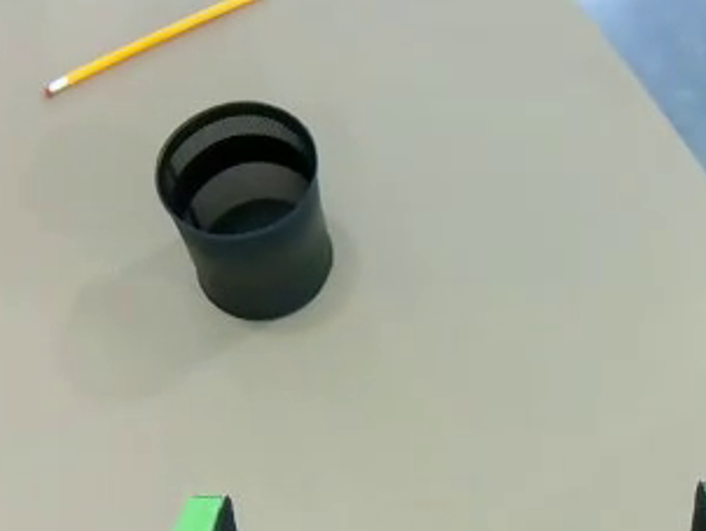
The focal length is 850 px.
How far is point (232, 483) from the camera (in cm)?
44.0
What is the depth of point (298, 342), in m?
0.479
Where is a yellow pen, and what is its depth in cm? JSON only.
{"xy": [213, 12], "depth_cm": 58.4}
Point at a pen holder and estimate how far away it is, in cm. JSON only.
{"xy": [234, 171], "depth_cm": 47.3}
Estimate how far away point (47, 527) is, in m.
0.421
